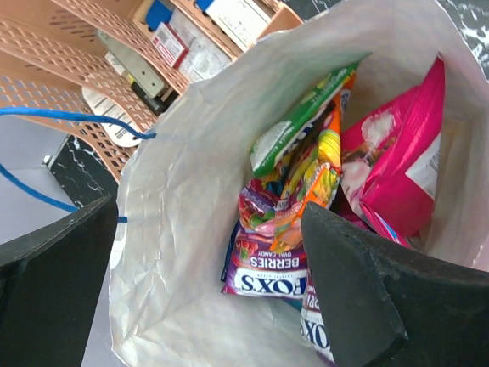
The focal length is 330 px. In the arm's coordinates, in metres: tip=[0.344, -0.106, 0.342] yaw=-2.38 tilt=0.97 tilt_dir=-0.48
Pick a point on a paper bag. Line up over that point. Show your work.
Paper bag: at (186, 175)
Going straight down, the gripper lands at: (293, 190)
Error right in the picture ≈ -0.087 m
Error up in the picture ≈ 0.015 m
Picture right, in the arm's axes = (cos(yaw), sin(yaw)) = (cos(-2.38), sin(-2.38)) = (-0.724, -0.690)
Picture up, in the arm's axes = (-sin(yaw), cos(yaw)) = (0.690, -0.724)
Move = error right × picture right + error up × picture up = -0.087 × (-0.724, -0.690) + 0.015 × (0.690, -0.724) = (0.073, 0.049) m
Goal = tip + move = (0.344, -0.106) + (0.073, 0.049) = (0.417, -0.057) m
Distance to move = √(0.073² + 0.049²) = 0.088 m
Lined up already (within 0.02 m)? 0.088 ≥ 0.02, so no
